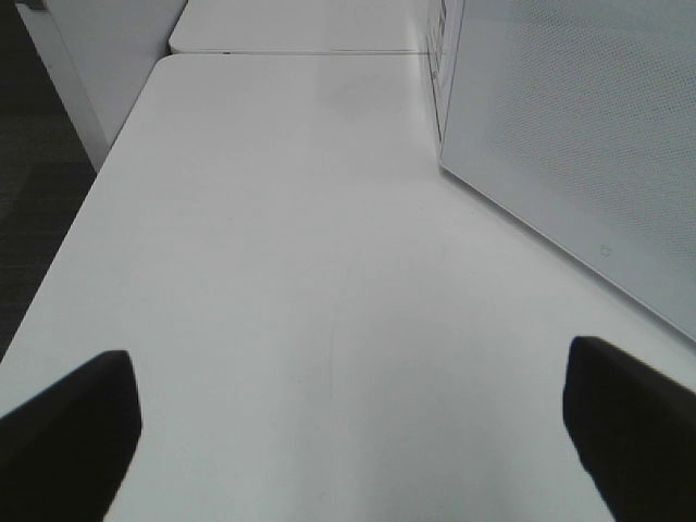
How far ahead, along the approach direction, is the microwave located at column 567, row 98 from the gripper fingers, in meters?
About 0.275 meters along the axis.
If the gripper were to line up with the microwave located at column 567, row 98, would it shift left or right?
Right, judging by the image.
